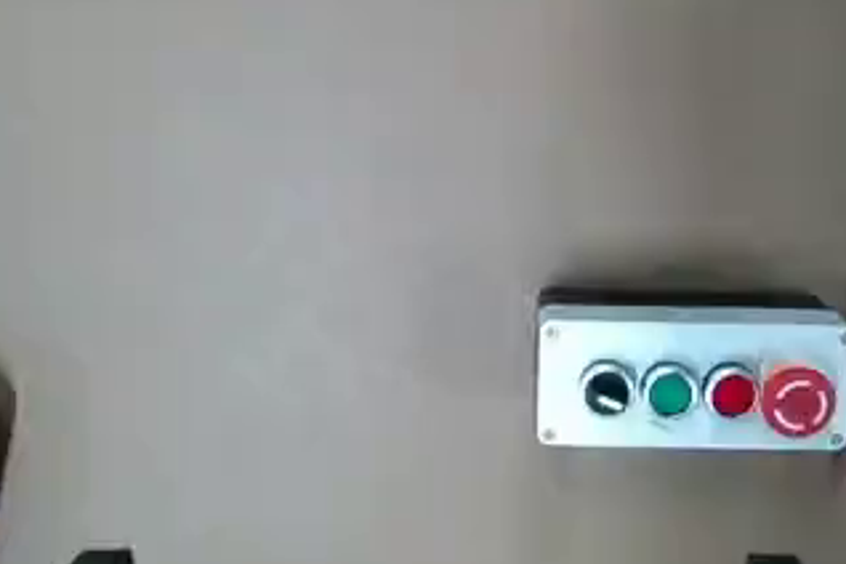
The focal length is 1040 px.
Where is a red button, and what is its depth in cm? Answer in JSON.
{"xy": [796, 392], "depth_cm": 54.0}
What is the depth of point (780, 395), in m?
0.539
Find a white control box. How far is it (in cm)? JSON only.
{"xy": [685, 379], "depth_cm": 54.7}
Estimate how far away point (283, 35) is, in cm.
58.6
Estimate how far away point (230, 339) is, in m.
0.624
